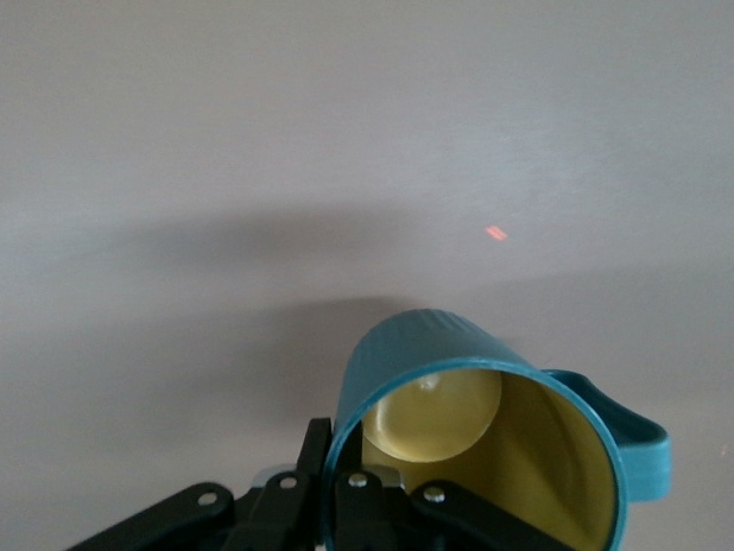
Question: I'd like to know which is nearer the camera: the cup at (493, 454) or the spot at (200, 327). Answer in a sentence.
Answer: Of the cup at (493, 454) and the spot at (200, 327), the lower depth value goes to the cup at (493, 454).

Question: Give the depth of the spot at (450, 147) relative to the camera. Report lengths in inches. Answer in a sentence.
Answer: The z-distance from the camera to the spot at (450, 147) is 10.3 in.

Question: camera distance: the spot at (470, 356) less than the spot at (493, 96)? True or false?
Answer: true

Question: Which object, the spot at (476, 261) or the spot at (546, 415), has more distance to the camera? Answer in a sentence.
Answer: Comparing how far the spot at (476, 261) and the spot at (546, 415) are from the camera, the farther is the spot at (476, 261).

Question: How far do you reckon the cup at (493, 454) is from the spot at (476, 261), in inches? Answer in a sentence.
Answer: The cup at (493, 454) and the spot at (476, 261) are 4.4 in apart.

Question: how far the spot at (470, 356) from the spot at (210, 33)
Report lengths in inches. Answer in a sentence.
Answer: The spot at (210, 33) lies at a distance from the spot at (470, 356) of about 9.3 in.

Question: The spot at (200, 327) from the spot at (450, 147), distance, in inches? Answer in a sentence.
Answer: The Euclidean distance from the spot at (200, 327) to the spot at (450, 147) measures 7.3 in.

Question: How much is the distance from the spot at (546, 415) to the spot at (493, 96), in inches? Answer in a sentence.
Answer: Measured point to point, the spot at (546, 415) and the spot at (493, 96) are 6.9 in apart.

